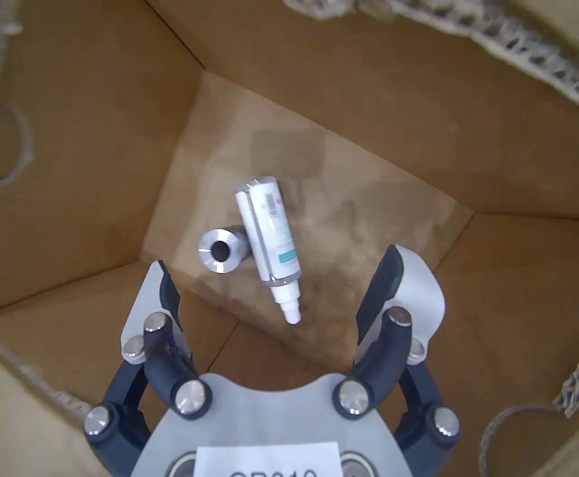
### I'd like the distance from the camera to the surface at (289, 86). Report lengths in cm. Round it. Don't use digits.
sixteen centimetres

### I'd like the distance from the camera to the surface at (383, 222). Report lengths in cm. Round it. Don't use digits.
twenty-one centimetres

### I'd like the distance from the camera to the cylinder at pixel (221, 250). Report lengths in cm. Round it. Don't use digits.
nineteen centimetres

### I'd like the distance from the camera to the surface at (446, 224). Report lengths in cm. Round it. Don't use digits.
twenty centimetres

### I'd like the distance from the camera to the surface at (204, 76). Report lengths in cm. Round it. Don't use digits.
twenty-one centimetres

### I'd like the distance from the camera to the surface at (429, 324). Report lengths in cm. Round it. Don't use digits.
eight centimetres

